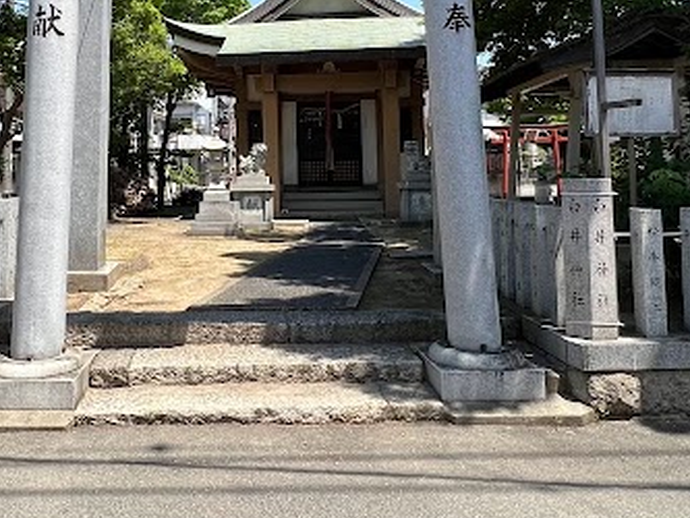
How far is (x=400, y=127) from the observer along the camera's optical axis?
1885cm

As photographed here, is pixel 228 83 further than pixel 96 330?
Yes

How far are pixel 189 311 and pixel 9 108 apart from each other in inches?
546

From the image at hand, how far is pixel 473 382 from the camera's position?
17.9 feet

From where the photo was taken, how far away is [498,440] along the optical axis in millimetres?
5094

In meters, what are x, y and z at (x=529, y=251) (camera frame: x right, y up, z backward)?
(1.45, 0.11, -6.40)

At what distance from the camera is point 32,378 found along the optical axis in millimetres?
5093

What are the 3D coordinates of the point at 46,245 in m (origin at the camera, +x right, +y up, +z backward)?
(-2.10, 0.10, -5.12)

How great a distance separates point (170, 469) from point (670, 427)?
319cm

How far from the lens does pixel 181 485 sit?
14.2ft

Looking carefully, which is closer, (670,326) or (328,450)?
(328,450)

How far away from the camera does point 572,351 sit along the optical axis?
5.46 meters

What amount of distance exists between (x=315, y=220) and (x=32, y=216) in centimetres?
1278

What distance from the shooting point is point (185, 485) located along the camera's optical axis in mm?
4322

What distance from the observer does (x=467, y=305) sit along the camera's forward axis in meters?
5.58

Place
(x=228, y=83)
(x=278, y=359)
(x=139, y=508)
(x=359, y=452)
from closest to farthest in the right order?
1. (x=139, y=508)
2. (x=359, y=452)
3. (x=278, y=359)
4. (x=228, y=83)

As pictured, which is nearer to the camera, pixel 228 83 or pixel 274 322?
pixel 274 322

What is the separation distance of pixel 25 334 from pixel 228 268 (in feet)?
15.7

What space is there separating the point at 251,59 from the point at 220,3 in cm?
1331

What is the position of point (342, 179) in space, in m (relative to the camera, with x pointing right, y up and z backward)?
(-0.14, 2.13, -19.46)

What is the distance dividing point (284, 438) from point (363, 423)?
22.5 inches

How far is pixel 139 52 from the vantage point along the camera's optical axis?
64.1ft

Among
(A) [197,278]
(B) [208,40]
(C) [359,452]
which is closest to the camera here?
(C) [359,452]
